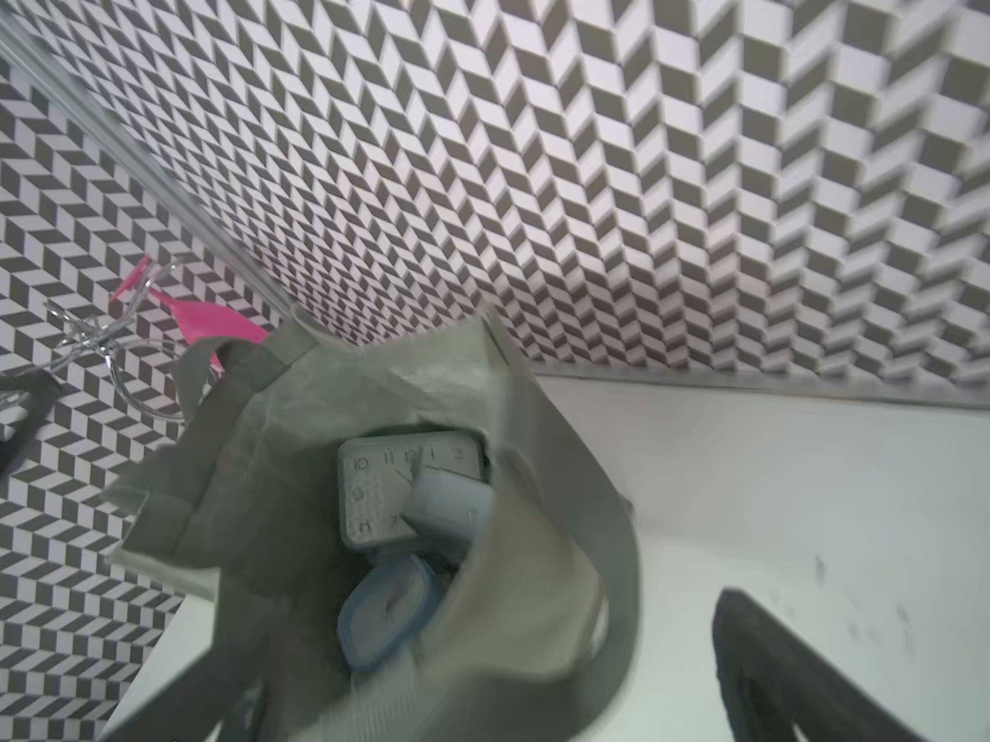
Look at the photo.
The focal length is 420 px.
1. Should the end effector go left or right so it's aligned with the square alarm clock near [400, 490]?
left
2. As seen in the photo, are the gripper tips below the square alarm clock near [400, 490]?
yes
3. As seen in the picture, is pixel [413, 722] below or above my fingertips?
below
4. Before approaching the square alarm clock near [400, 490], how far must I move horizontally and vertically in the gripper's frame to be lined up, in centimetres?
5.5 to the left and 15.6 down
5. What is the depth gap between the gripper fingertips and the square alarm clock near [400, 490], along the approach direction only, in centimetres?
22.3
